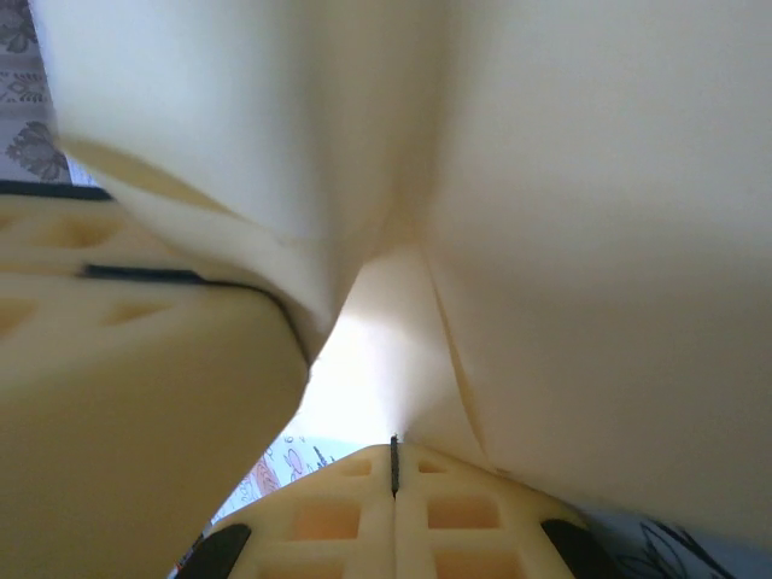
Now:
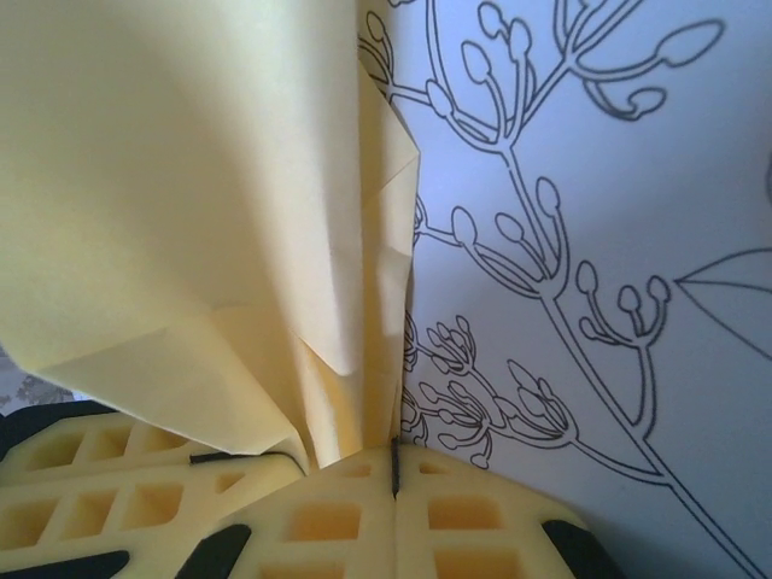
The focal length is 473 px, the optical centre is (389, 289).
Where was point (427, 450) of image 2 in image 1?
moved
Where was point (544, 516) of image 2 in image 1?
on the gripper
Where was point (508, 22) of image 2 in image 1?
out of view
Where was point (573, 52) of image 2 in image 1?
out of view
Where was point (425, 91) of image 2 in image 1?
out of view
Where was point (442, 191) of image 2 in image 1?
out of view
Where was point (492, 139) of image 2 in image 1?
out of view
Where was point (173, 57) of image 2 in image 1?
out of view
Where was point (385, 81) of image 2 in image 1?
out of view
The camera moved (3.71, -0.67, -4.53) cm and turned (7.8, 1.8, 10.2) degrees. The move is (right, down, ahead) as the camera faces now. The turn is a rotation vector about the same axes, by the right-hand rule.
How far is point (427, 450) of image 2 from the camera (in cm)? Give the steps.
Match in image 1: it moved, so can't triangulate
Depth ≈ 8.6 cm
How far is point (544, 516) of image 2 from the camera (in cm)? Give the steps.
Match in image 1: it moves with the camera, so can't triangulate
Depth ≈ 6.3 cm
